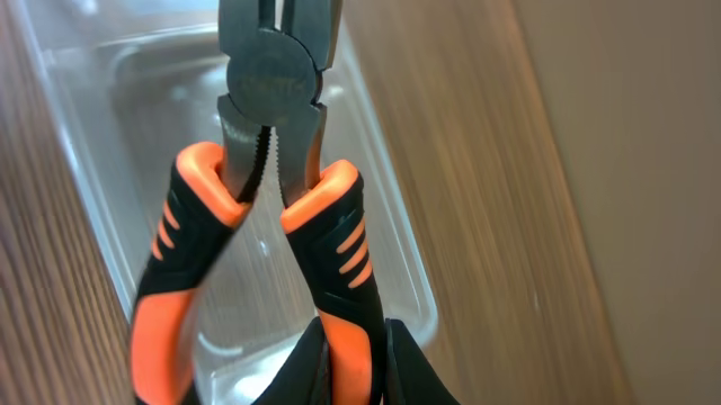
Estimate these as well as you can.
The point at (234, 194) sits 2.9 inches from the camera.
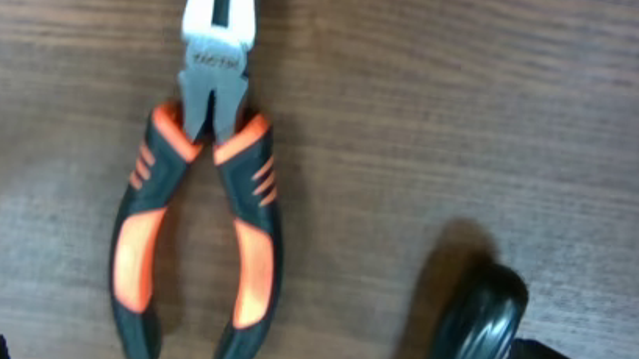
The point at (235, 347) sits 6.3 inches from the camera.
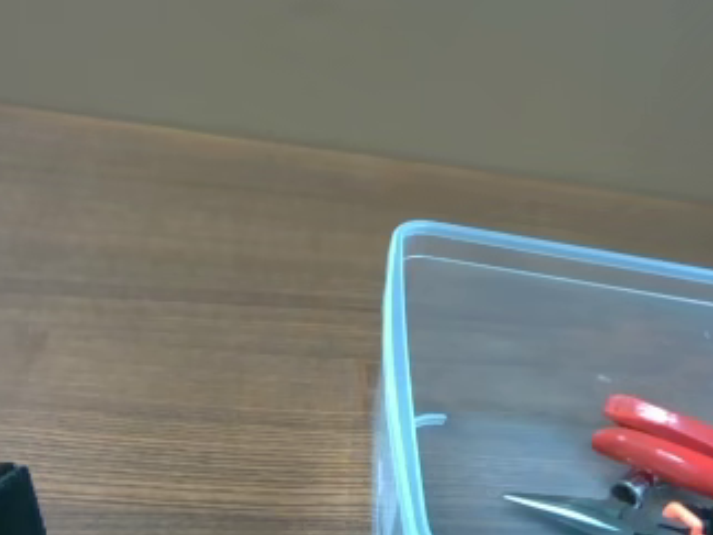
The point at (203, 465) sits 12.3 inches from the camera.
